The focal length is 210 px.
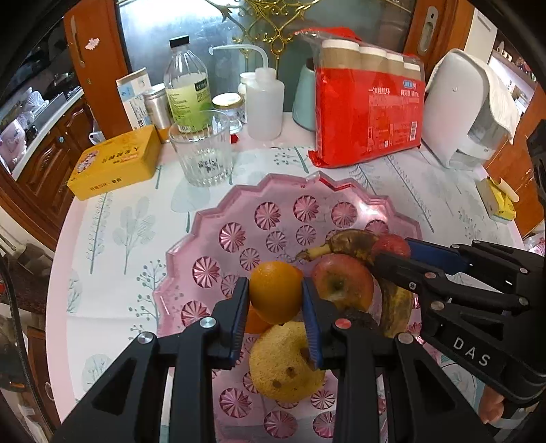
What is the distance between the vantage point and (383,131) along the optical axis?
279 mm

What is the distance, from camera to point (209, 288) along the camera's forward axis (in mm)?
184

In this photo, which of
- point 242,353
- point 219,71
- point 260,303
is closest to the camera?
point 260,303

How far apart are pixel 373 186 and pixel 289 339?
0.894 feet

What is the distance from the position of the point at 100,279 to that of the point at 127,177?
0.549 ft

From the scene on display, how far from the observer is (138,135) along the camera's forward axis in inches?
11.27

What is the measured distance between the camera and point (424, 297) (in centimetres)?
8.0

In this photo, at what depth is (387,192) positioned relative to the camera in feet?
0.993

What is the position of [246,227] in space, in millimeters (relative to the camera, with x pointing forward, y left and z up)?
(212, 25, 3)

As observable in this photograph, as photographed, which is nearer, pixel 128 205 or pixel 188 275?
pixel 188 275

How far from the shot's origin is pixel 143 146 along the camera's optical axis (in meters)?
0.270

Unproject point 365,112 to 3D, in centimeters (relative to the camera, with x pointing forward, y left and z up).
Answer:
(24.5, -13.6, 17.0)

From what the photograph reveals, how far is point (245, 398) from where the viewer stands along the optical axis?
0.135 m

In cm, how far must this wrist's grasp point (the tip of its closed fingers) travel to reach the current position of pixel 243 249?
8.8

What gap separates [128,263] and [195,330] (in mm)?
222

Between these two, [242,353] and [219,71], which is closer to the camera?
[242,353]

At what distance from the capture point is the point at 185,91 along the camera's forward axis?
9.77 inches

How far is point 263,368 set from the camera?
0.421 ft

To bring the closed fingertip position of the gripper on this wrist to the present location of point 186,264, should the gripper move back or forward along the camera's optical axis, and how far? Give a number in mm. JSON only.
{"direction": "forward", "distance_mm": 42}

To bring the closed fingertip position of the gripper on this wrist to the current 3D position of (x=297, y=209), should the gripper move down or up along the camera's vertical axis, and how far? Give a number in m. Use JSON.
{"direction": "up", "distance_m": 0.058}

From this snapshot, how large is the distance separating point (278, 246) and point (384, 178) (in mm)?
236

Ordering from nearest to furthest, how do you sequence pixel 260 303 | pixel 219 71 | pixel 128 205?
pixel 260 303, pixel 128 205, pixel 219 71

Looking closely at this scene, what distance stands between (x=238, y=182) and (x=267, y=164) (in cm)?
5.6

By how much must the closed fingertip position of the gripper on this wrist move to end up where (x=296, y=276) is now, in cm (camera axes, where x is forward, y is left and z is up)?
(-1.7, -1.4, 1.0)

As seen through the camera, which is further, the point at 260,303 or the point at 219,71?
the point at 219,71

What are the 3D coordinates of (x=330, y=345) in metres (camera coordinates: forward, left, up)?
(0.068, -0.022, -0.043)

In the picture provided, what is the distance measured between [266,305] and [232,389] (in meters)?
0.103
